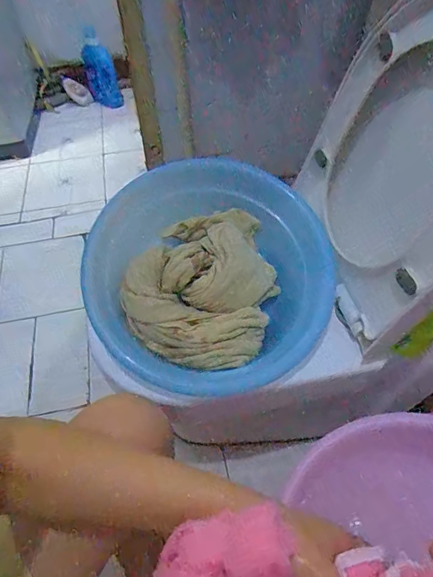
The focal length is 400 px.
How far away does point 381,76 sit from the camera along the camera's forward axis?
0.507 m

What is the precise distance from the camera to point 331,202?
63.2 centimetres

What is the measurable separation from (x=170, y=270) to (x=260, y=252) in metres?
0.162

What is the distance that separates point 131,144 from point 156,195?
11.7 centimetres

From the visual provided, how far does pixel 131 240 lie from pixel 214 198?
0.159 meters

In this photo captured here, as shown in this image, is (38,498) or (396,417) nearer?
(38,498)

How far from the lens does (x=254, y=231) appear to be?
0.672 meters

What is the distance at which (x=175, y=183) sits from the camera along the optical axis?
0.592 metres

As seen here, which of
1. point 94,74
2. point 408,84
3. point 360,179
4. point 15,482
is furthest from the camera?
point 360,179

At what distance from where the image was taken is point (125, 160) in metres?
0.515

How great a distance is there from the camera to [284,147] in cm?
60.9

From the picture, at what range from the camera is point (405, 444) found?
0.496 metres

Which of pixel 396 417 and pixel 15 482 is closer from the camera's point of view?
pixel 15 482

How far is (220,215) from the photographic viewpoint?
26.03 inches

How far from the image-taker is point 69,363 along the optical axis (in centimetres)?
99.3

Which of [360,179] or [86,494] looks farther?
[360,179]

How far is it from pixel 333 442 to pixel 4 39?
1.728 feet

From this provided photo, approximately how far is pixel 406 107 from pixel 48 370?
0.962 meters

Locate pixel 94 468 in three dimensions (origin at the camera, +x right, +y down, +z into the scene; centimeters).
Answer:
(-11.1, 16.5, 35.9)

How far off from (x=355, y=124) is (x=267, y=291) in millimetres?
276

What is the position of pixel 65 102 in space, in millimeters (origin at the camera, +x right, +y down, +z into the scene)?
(-138, -171, 358)

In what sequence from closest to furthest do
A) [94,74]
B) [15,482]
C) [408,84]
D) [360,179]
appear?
[94,74] → [15,482] → [408,84] → [360,179]

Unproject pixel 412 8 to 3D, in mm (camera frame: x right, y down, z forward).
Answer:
(217, -311, 446)
